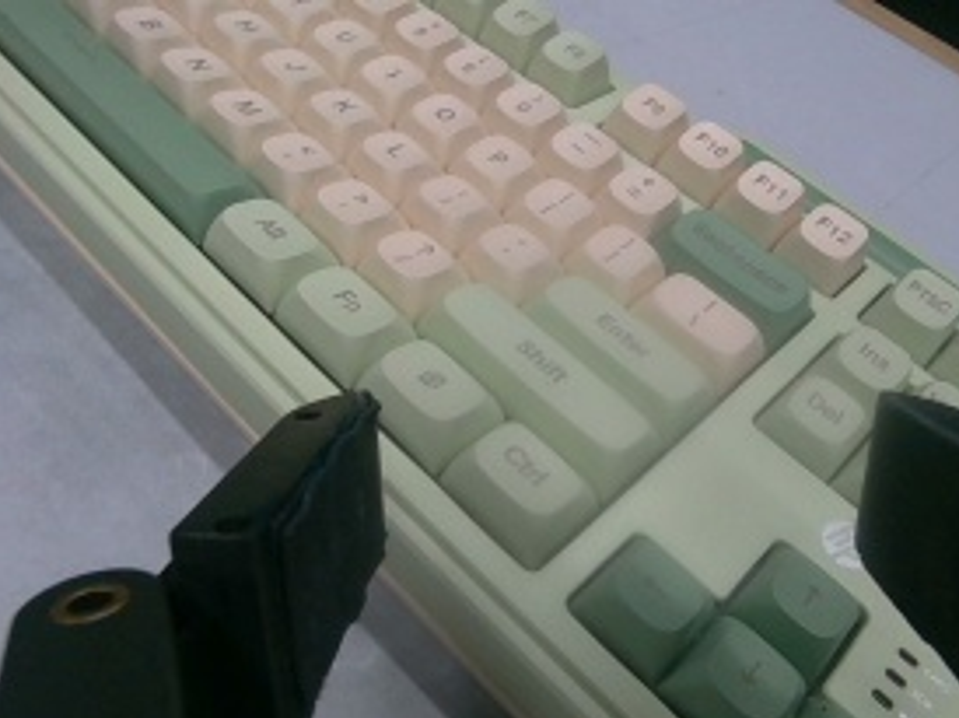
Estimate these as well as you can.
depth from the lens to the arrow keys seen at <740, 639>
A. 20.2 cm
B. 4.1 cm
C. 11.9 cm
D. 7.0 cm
C. 11.9 cm
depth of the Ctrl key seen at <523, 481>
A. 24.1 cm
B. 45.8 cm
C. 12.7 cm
C. 12.7 cm
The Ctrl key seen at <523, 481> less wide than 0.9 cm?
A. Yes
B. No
B. No
